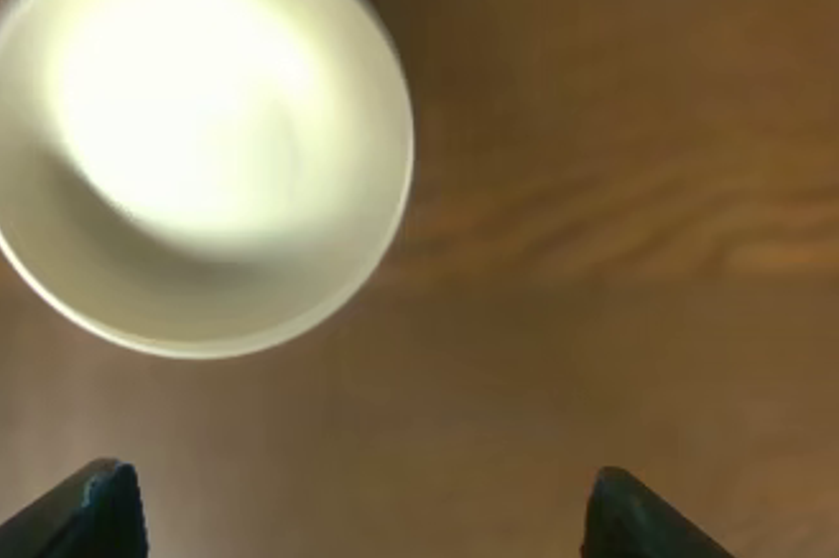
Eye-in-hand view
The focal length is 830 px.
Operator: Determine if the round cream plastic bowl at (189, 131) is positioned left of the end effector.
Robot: yes
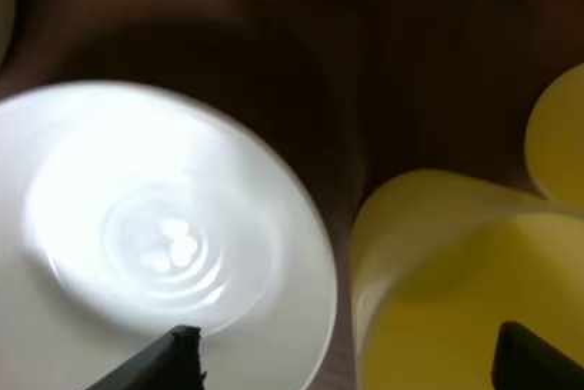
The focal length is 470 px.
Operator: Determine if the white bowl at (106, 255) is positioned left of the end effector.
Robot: yes
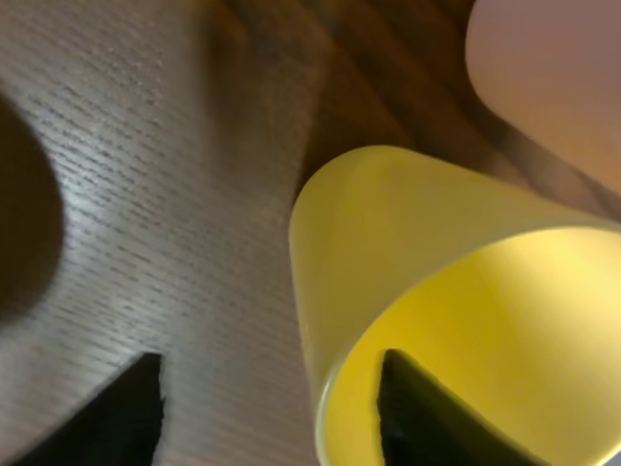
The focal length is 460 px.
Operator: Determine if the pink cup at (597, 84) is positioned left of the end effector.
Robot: no
